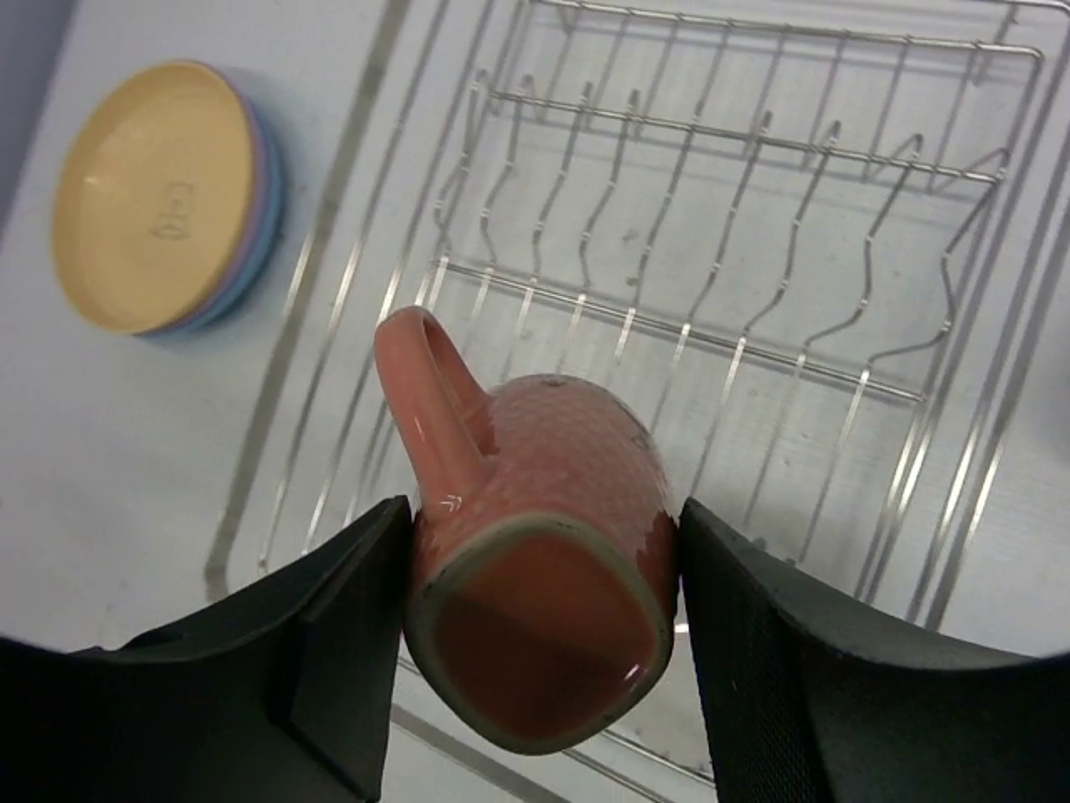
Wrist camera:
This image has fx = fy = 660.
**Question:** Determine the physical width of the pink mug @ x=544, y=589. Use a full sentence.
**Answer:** The breadth of the pink mug @ x=544, y=589 is about 51 mm.

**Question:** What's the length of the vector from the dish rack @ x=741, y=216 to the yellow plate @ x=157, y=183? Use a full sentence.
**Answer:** Measured point to point, the dish rack @ x=741, y=216 and the yellow plate @ x=157, y=183 are 420 mm apart.

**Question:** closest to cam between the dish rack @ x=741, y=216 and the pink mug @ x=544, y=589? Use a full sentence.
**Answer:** From the camera's viewpoint, the closer of the dish rack @ x=741, y=216 and the pink mug @ x=544, y=589 is the pink mug.

